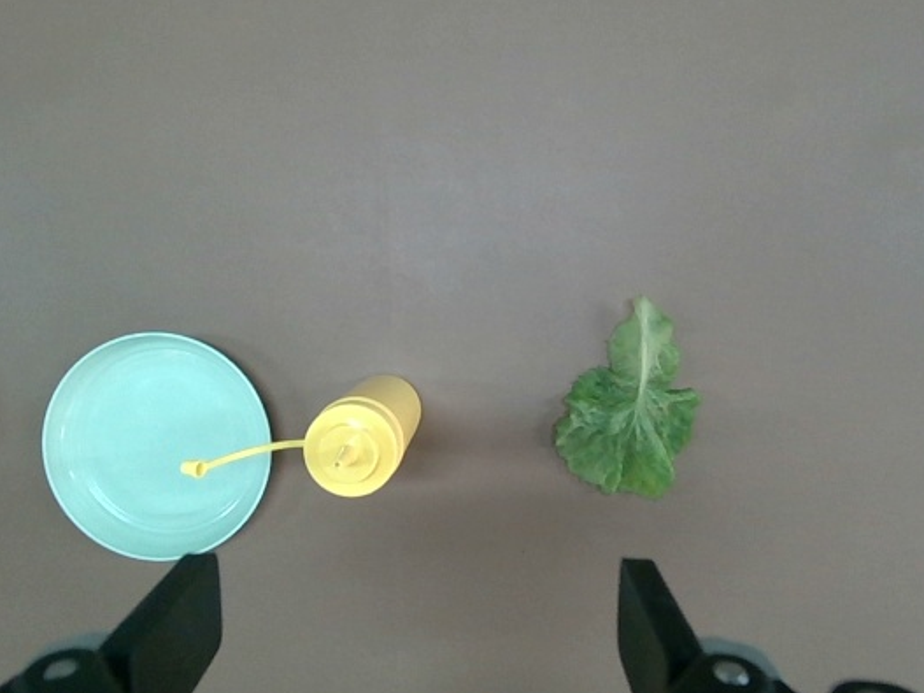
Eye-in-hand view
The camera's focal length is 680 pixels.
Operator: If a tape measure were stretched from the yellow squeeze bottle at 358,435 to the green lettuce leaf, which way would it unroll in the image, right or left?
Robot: right
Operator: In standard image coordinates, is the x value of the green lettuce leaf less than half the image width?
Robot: no
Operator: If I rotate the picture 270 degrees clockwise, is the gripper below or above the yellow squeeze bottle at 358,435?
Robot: above
